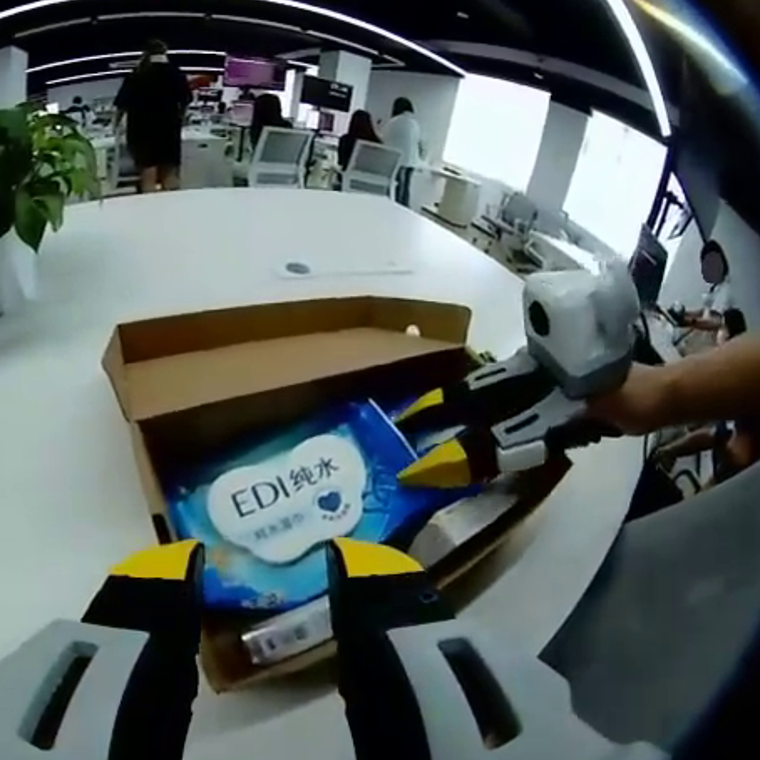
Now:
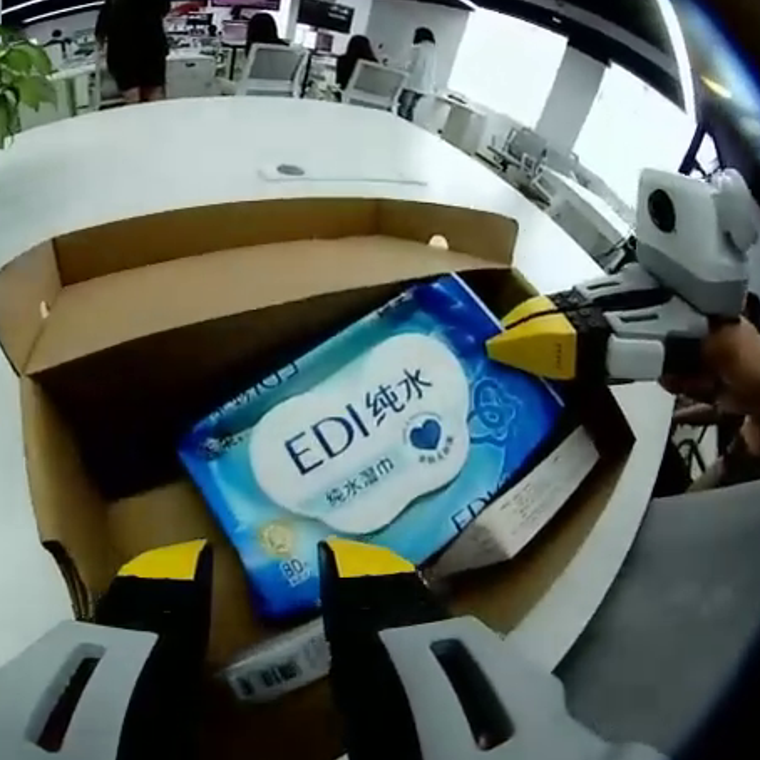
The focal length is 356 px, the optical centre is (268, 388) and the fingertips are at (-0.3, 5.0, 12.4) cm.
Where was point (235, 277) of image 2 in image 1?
[261, 365]
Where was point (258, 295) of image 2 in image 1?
[276, 377]
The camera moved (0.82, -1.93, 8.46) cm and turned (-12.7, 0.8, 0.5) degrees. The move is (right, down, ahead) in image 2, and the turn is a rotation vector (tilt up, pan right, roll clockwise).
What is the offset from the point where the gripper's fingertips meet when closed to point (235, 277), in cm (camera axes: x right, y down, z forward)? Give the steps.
In image 1: (261, 365)
Lens distortion: small
Corrected for the turn = (261, 365) rotated by (12.7, -0.8, -0.5) degrees = (255, 283)
Parallax in x = 255 - 235 = 20 px
Pixels from centre = 255 - 268 = -13 px
Depth = (focal length * move right - pixels from centre * move ahead) / parallax = (356 * 0.82 - (-13) * 8.46) / 20 = (291.92 - (-109.98)) / 20 = 401.9 / 20 = 20.1 cm
Right of the camera ≈ -1.9 cm
Down from the camera ≈ -6.5 cm
From the fingertips = (right, down, depth) - fingertips = (-1.9, -6.5, 20.1) - (-0.3, 5.0, 12.4) = (-1.6, -11.5, 7.7) cm
Between the fingers? no
